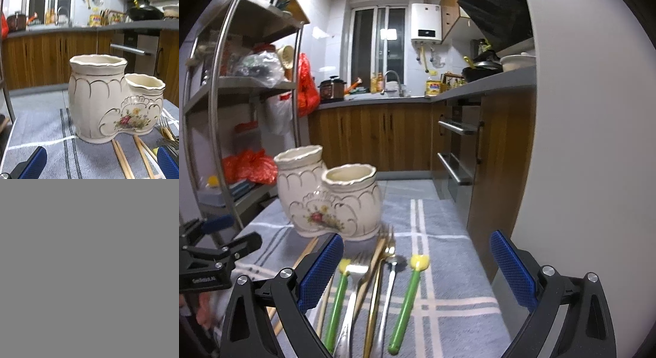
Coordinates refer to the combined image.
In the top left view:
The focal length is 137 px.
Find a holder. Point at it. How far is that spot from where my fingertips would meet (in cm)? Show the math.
Where the fingertips would meet: pixel (100, 145), depth ≈ 13.1 cm
Holder: pixel (114, 99), depth ≈ 18.4 cm
Forward = object depth - fingertip depth = 18.4 - 13.1 = 5.3 cm
Right of the fingertips ≈ 1.8 cm
Down from the fingertips ≈ -4.8 cm
Total distance = √(forward² + right² + down²) = √(5.3² + 1.8² + (-4.8)²) = 7.4 cm
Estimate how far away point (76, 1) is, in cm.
156.3
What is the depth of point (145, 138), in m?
0.245
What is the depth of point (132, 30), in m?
0.790
